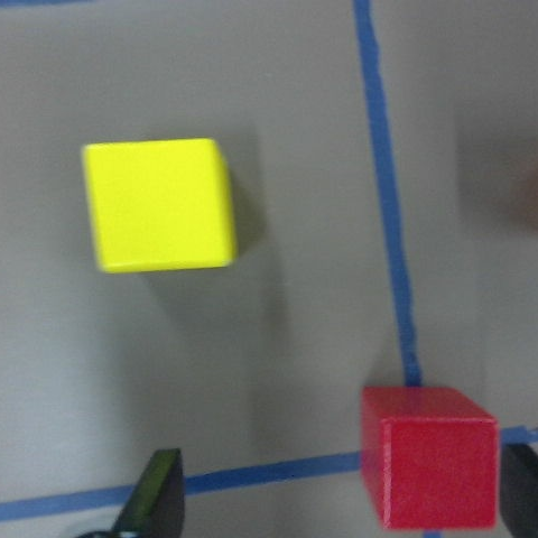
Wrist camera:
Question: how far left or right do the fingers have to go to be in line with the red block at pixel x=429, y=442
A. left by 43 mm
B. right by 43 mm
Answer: B. right by 43 mm

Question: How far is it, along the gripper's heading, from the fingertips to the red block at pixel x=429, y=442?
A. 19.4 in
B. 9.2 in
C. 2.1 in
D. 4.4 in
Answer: C. 2.1 in

